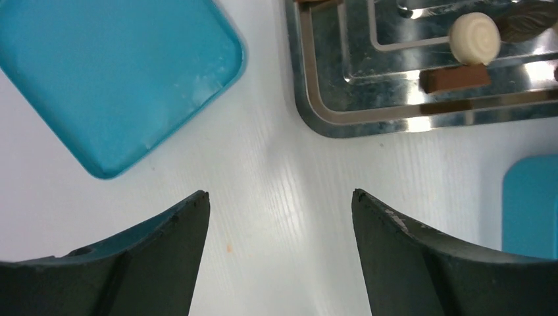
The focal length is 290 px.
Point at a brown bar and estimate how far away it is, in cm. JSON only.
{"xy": [456, 78], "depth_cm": 20.0}
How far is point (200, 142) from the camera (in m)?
0.253
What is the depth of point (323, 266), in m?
0.259
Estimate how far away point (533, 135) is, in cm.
21.7
